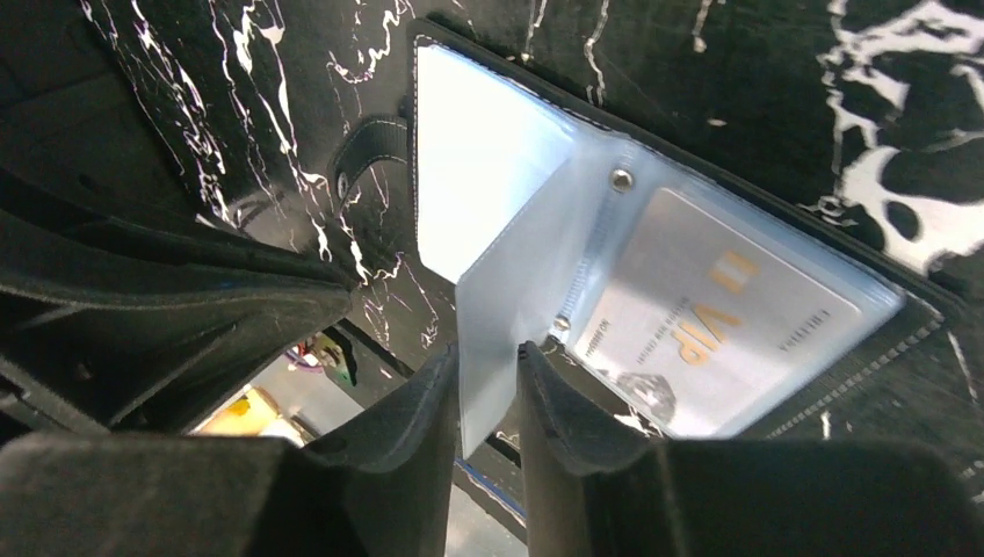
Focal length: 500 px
What's the fingertip-to-target distance if the target is the card holder at x=606, y=246? Roughly is fine. Tell me briefly.

About 47 mm.

